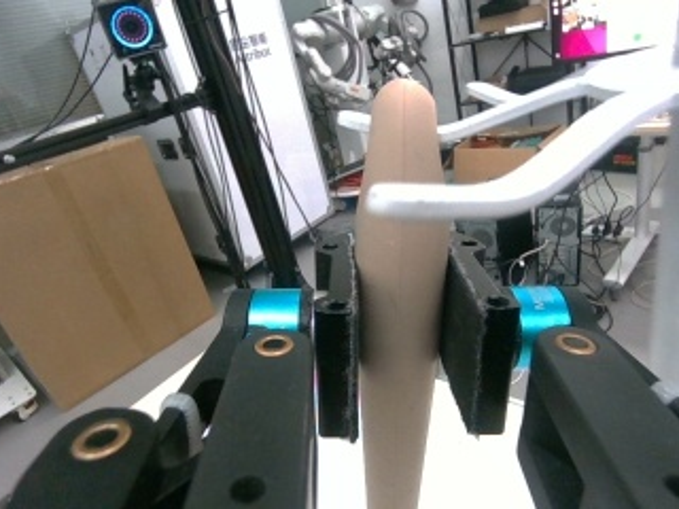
The estimated depth of pixel 160,346 from the camera is 2.13 metres.
The distance from the camera to pixel 166,308 is 2.13 metres.
From where the picture was taken, pixel 499,60 is about 3.28 metres away.
From the viewpoint of this photo, pixel 217,465 is 0.05 metres away.
